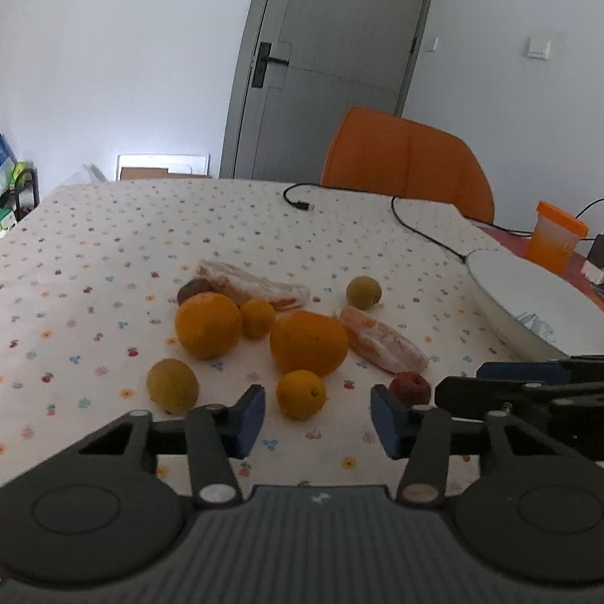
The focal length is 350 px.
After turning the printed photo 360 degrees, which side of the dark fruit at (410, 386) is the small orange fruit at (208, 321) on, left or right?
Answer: left
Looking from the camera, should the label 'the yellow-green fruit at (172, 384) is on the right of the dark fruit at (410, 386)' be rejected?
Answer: yes
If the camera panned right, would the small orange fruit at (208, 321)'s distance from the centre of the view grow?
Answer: yes
